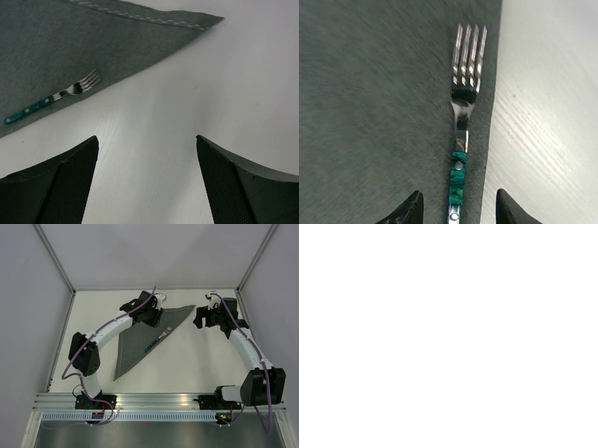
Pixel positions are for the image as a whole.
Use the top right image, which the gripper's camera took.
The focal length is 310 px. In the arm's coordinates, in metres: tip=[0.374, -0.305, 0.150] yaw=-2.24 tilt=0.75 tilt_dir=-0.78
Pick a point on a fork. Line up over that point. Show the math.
Fork: pixel (460, 160)
Where the gripper would land: (444, 156)
Error right in the image: about 0.013 m
Error up in the image: about -0.002 m
Image right, in the arm's axes = (cos(yaw), sin(yaw)) = (cos(-2.24), sin(-2.24)) = (-0.620, -0.784)
Image up, in the arm's axes = (-sin(yaw), cos(yaw)) = (0.784, -0.620)
Move = error right * image right + error up * image up = 0.013 * (-0.620, -0.784) + (-0.002) * (0.784, -0.620) = (-0.010, -0.009) m
Target = tip + move = (0.374, -0.305) + (-0.010, -0.009) = (0.364, -0.314) m
Distance to move = sqrt((-0.010)^2 + (-0.009)^2) = 0.013 m
Lined up to begin with (within 0.02 m)? 0.013 < 0.02, so yes
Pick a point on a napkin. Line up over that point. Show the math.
Napkin: pixel (321, 104)
Where the gripper would land: (444, 156)
Error right in the image: about -0.099 m
Error up in the image: about 0.045 m
Image right, in the arm's axes = (cos(yaw), sin(yaw)) = (cos(-2.24), sin(-2.24)) = (-0.620, -0.784)
Image up, in the arm's axes = (-sin(yaw), cos(yaw)) = (0.784, -0.620)
Move = error right * image right + error up * image up = -0.099 * (-0.620, -0.784) + 0.045 * (0.784, -0.620) = (0.097, 0.050) m
Target = tip + move = (0.374, -0.305) + (0.097, 0.050) = (0.471, -0.255) m
Distance to move = sqrt(0.097^2 + 0.050^2) = 0.109 m
Lined up to begin with (within 0.02 m)? 0.109 >= 0.02, so no
